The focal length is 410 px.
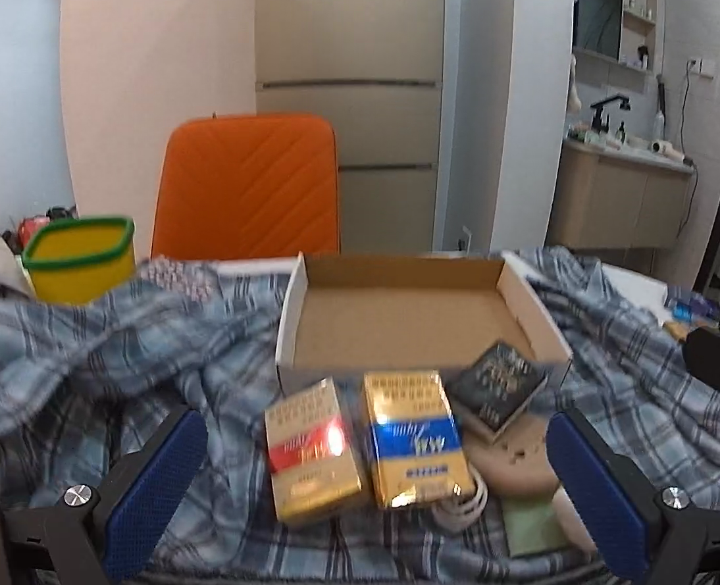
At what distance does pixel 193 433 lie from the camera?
0.335 feet

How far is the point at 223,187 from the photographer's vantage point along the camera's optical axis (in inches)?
27.24

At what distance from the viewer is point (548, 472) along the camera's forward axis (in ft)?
0.712

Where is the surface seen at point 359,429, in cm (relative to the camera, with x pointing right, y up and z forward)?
(-0.1, -8.5, 24.2)

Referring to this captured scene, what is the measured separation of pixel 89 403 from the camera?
0.838 ft

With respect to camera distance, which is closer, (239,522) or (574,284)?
(239,522)

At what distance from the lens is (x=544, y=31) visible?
100.1 cm

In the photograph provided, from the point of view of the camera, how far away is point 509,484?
0.215 m

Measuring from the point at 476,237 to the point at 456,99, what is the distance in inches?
23.27

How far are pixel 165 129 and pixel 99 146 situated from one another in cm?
31.7

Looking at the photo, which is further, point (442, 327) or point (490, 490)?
point (442, 327)

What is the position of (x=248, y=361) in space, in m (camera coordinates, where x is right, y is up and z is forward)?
(-0.101, -0.062, 0.353)

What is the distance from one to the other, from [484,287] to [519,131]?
3.112ft

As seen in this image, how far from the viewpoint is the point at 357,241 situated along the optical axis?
3.945 ft

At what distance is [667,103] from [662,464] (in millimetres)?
2159

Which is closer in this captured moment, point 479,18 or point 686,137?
point 479,18

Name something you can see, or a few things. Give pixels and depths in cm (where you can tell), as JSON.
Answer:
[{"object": "blue-gold pack", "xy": [414, 439], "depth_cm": 22.1}, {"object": "red-gold pack", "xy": [309, 452], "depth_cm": 22.9}, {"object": "rumpled blue plaid cloth", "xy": [46, 366], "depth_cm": 16.9}, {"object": "open cardboard box", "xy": [296, 307]}]

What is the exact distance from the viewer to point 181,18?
1.167 metres
